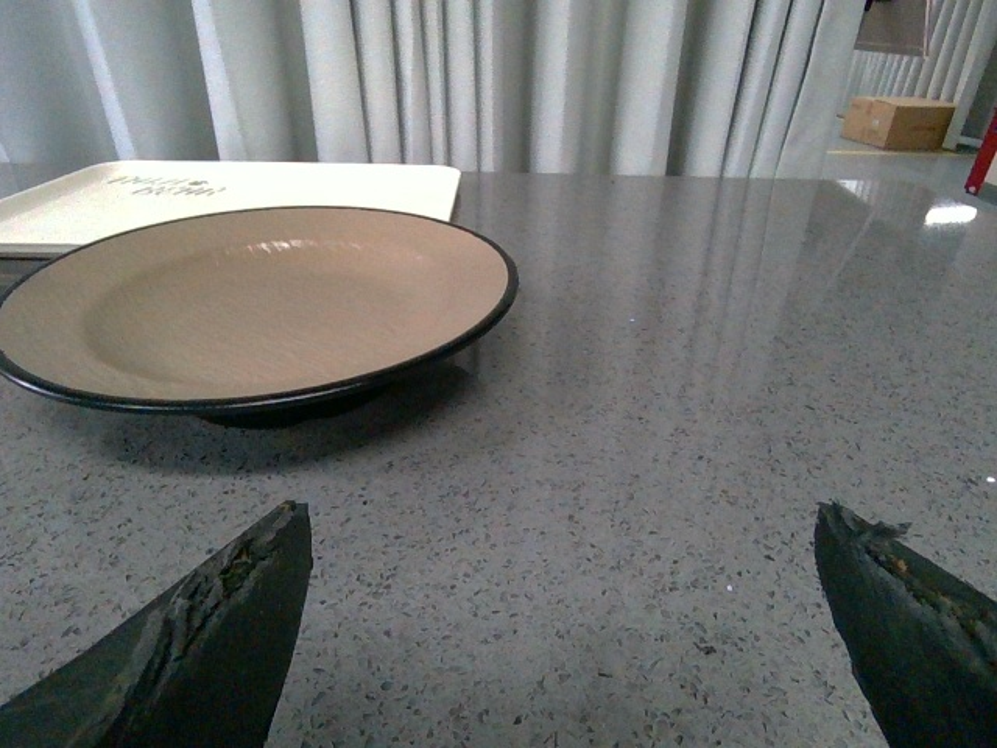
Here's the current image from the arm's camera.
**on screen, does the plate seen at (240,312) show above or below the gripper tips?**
above

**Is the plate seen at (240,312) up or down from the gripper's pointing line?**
down

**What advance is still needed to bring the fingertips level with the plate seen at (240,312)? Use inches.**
8.3 in

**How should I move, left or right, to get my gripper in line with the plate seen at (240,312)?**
left

